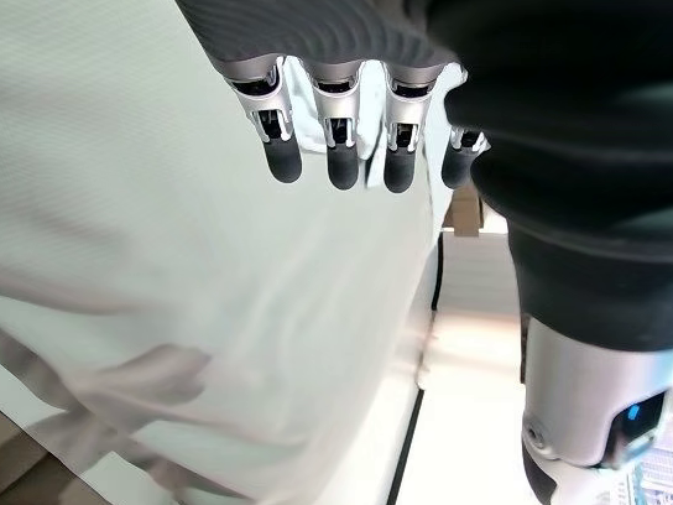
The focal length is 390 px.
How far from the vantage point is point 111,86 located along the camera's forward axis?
0.743 feet

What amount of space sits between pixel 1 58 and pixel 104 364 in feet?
0.667

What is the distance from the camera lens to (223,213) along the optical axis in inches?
11.36

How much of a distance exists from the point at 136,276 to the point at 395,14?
0.255m

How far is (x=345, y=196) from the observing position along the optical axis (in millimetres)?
418

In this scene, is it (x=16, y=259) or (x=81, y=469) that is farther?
(x=81, y=469)

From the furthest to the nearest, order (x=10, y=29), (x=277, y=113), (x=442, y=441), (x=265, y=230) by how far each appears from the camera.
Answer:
(x=442, y=441) > (x=265, y=230) > (x=10, y=29) > (x=277, y=113)

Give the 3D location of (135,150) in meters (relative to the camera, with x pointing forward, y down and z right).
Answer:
(0.242, -0.061, -0.119)

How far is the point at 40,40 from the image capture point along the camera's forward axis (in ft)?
0.667

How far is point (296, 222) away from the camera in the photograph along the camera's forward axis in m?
0.352

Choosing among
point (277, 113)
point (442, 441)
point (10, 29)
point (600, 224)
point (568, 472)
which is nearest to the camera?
point (600, 224)

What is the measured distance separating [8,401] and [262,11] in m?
0.392

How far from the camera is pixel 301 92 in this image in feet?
1.040

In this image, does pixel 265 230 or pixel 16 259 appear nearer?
pixel 16 259

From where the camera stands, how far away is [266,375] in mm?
362

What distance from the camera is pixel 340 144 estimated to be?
150mm

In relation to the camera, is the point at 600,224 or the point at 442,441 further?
the point at 442,441

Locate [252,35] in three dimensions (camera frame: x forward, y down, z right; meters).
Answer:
(0.084, -0.046, -0.017)

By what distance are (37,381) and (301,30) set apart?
374 mm

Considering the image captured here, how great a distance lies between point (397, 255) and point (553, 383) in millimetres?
516

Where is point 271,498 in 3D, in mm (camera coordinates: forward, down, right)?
(441, 281, -73)

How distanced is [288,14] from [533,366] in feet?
0.260

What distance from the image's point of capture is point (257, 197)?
31.0cm
